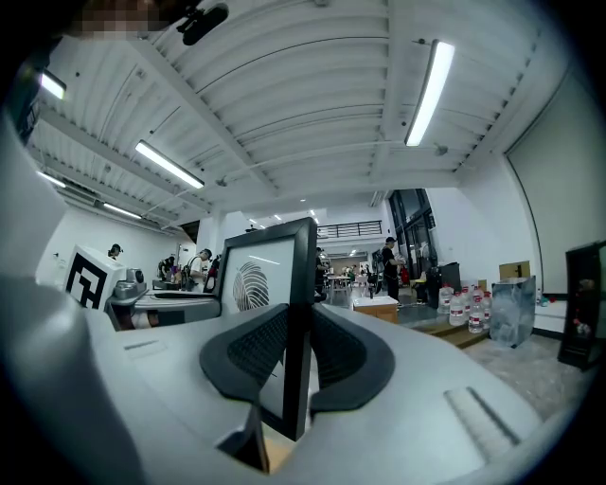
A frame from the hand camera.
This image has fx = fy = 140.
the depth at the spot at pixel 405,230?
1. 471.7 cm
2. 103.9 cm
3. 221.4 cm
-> 1. 471.7 cm
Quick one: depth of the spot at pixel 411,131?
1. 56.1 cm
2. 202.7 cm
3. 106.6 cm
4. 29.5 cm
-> 3. 106.6 cm
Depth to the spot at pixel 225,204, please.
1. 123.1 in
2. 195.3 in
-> 1. 123.1 in
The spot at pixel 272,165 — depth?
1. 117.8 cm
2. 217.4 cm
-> 2. 217.4 cm
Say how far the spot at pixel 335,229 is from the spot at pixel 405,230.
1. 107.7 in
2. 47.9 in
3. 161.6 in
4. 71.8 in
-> 1. 107.7 in
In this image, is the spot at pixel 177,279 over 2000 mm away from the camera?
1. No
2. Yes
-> 2. Yes
